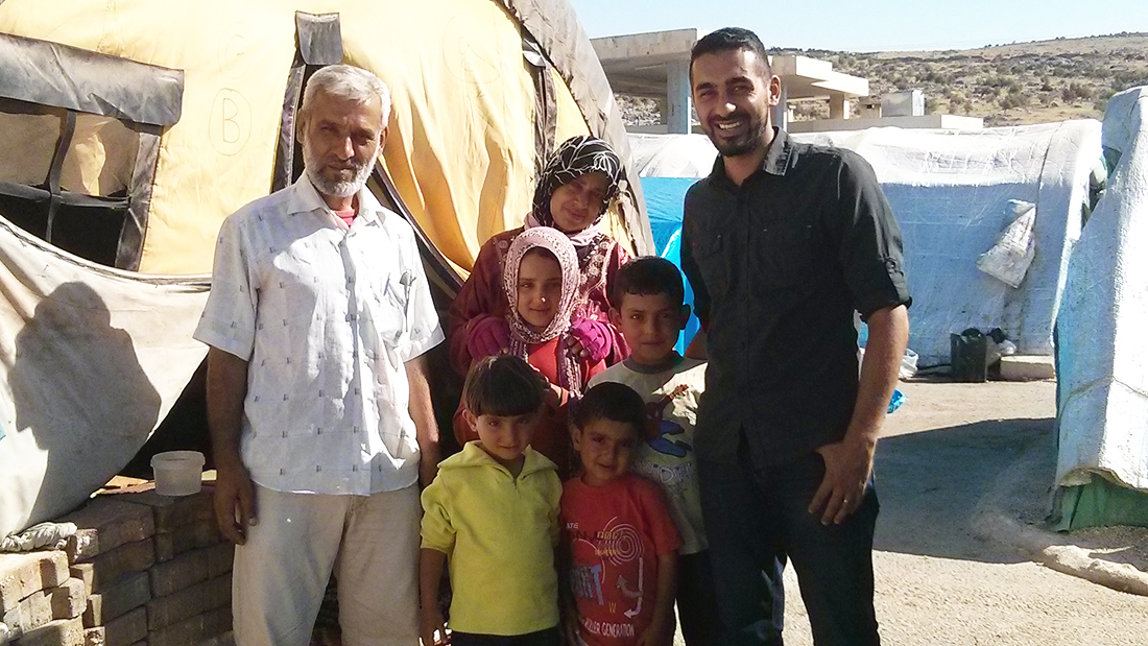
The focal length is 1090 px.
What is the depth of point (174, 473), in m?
2.988
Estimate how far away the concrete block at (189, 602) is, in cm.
299.2
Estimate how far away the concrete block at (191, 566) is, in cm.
298.6
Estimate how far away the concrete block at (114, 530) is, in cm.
279.6
